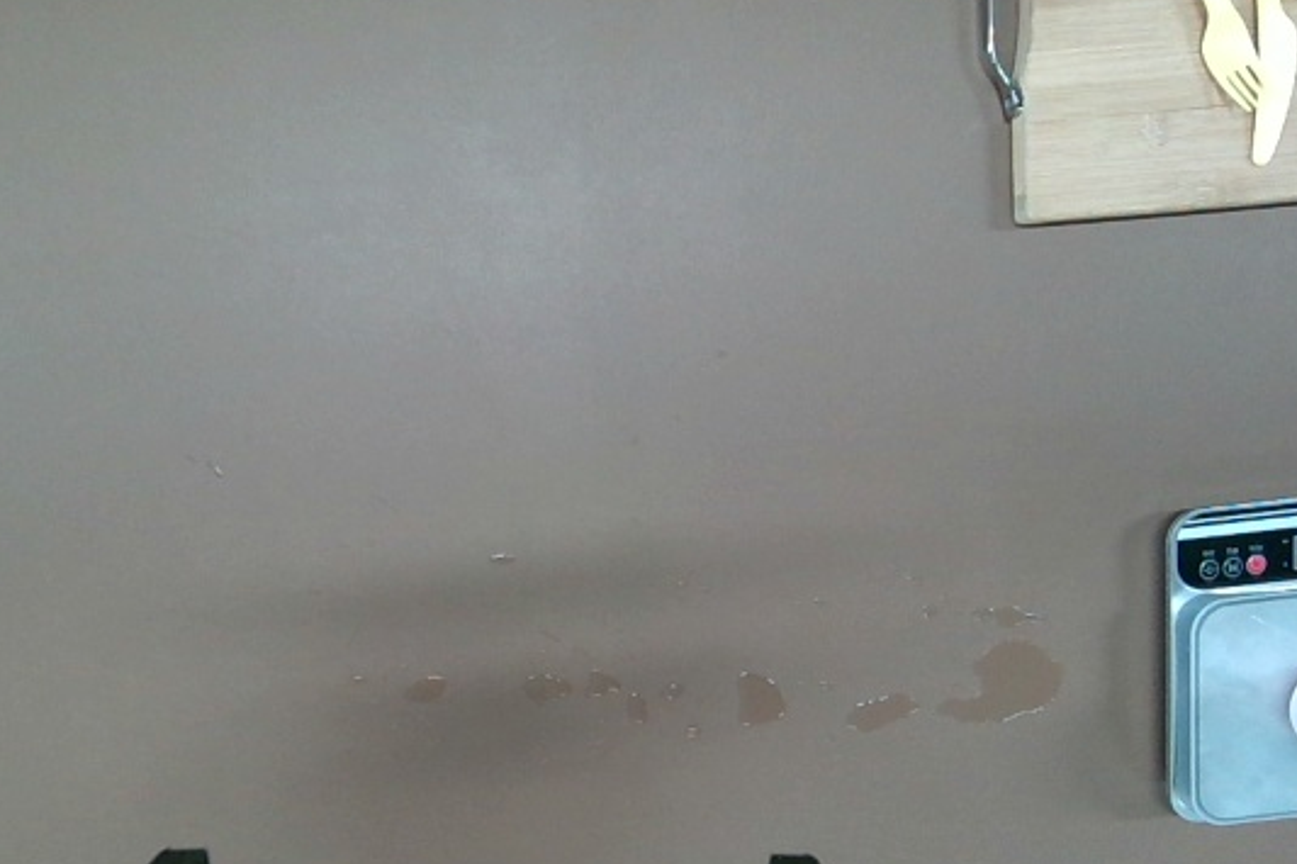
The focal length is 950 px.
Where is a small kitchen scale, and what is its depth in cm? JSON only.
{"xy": [1244, 563], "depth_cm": 56.5}
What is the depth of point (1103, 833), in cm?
61.5
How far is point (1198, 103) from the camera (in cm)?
52.6
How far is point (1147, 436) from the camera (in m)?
0.572
